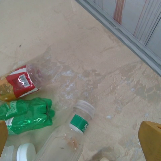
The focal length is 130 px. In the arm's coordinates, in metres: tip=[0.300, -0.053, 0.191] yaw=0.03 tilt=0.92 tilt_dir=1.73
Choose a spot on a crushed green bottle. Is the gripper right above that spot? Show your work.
Crushed green bottle: at (26, 115)
Going straight down, the gripper lands at: (88, 136)
Offset right in the picture: about -0.110 m
Offset up in the picture: about 0.033 m
Picture right, in the arm's axes = (cos(yaw), sin(yaw)) = (cos(0.03), sin(0.03)) = (1.000, 0.030)
Picture up, in the arm's axes = (-sin(yaw), cos(yaw)) = (-0.030, 1.000)
Move = offset right * picture right + offset up * picture up = -0.110 * (1.000, 0.030) + 0.033 * (-0.030, 1.000) = (-0.111, 0.030) m
Goal = tip + move = (0.300, -0.053) + (-0.111, 0.030) = (0.189, -0.023) m
Distance to move = sqrt((-0.111)^2 + 0.030^2) = 0.115 m
Lined up (within 0.02 m)? 0.115 >= 0.02, so no
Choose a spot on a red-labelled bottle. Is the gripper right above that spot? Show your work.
Red-labelled bottle: at (15, 84)
Going straight down, the gripper lands at: (88, 136)
Offset right in the picture: about -0.133 m
Offset up in the picture: about 0.092 m
Picture right, in the arm's axes = (cos(yaw), sin(yaw)) = (cos(0.03), sin(0.03)) = (1.000, 0.030)
Picture up, in the arm's axes = (-sin(yaw), cos(yaw)) = (-0.030, 1.000)
Move = offset right * picture right + offset up * picture up = -0.133 * (1.000, 0.030) + 0.092 * (-0.030, 1.000) = (-0.136, 0.088) m
Goal = tip + move = (0.300, -0.053) + (-0.136, 0.088) = (0.164, 0.035) m
Distance to move = sqrt((-0.136)^2 + 0.088^2) = 0.162 m
Lined up (within 0.02 m)? 0.162 >= 0.02, so no
